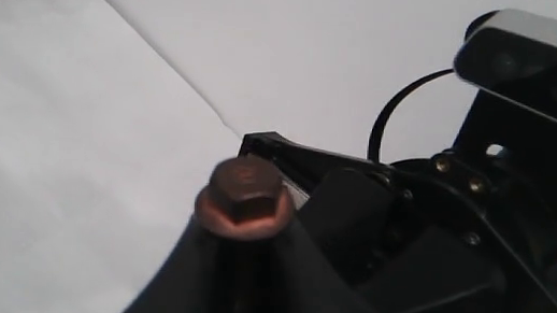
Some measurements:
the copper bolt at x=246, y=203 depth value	9.7 cm.
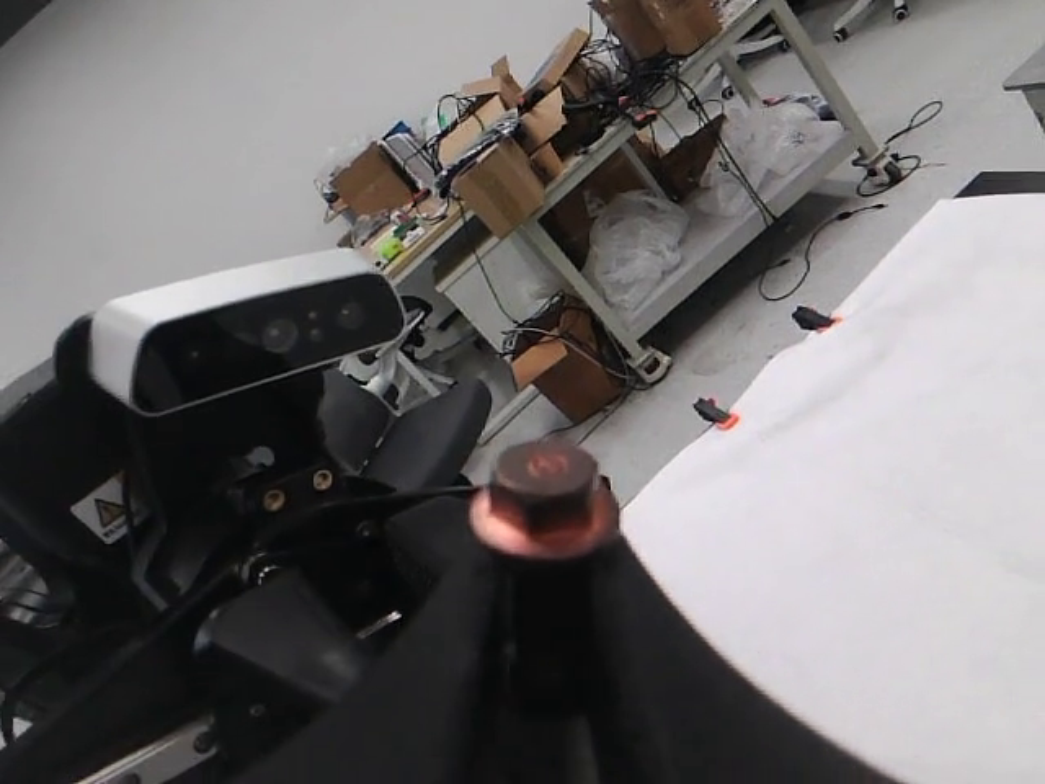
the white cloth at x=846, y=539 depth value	51.3 cm.
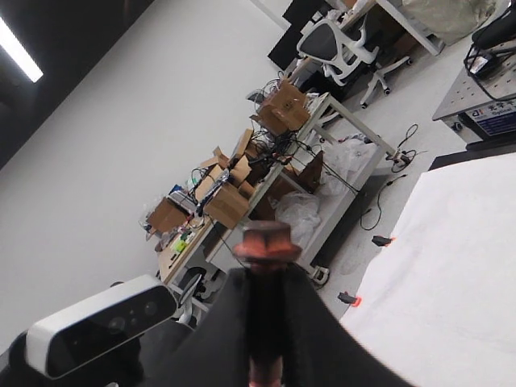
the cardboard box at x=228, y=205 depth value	240.6 cm.
